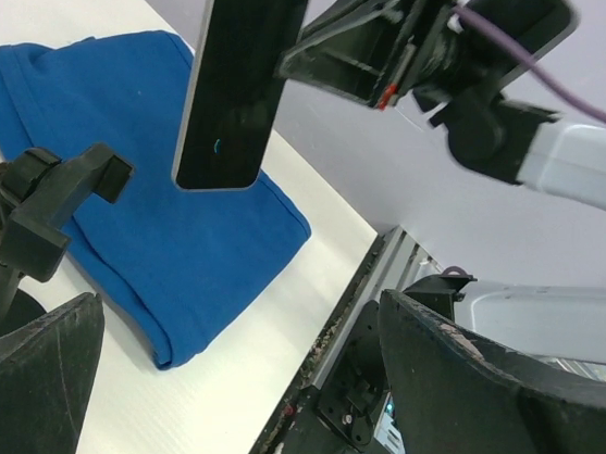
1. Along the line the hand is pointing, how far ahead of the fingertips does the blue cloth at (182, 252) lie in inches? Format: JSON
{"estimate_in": 8.3}
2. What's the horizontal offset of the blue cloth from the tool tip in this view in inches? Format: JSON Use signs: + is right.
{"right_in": -2.4}
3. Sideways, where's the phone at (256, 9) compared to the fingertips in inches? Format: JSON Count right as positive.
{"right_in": 0.4}
